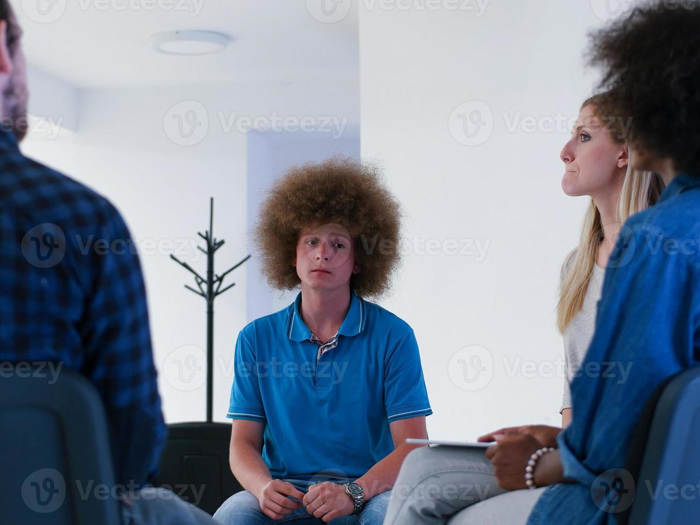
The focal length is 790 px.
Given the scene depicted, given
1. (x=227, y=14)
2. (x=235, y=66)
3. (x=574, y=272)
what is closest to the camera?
(x=574, y=272)

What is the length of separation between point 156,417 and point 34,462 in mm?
194

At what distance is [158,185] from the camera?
6316mm

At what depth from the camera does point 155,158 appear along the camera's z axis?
6.33 m

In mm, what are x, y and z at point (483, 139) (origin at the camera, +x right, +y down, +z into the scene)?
(613, -564, 3623)

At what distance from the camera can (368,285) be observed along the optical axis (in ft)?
8.48

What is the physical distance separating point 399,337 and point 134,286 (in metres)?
1.28

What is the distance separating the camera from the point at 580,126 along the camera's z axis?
2132mm

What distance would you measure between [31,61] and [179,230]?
1.66 metres

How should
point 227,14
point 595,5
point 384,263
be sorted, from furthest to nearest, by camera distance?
point 227,14
point 595,5
point 384,263

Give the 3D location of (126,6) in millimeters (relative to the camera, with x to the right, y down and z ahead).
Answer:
(-1291, -1482, 4507)

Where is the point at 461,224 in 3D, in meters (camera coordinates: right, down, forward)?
(0.51, -0.17, 3.65)

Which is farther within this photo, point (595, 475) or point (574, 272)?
point (574, 272)

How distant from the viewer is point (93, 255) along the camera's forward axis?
39.1 inches

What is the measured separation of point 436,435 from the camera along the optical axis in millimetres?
3781

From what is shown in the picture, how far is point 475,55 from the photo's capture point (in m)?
3.65

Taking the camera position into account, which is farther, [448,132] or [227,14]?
[227,14]

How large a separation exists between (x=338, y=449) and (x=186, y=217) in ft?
14.6

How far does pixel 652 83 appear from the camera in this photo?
1180mm

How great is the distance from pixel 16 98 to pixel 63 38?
4.34 meters

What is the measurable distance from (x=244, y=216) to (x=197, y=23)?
1725mm

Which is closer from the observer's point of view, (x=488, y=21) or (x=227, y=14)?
(x=488, y=21)

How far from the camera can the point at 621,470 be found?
1031 mm
